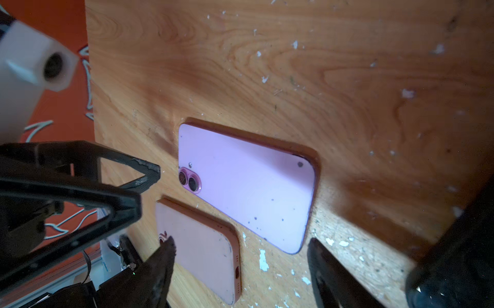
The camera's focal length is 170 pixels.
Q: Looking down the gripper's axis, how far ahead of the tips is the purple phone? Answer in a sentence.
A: Moving straight along its axis, the tool tip reaches the level of the purple phone after 5.1 cm.
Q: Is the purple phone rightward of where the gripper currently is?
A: Yes
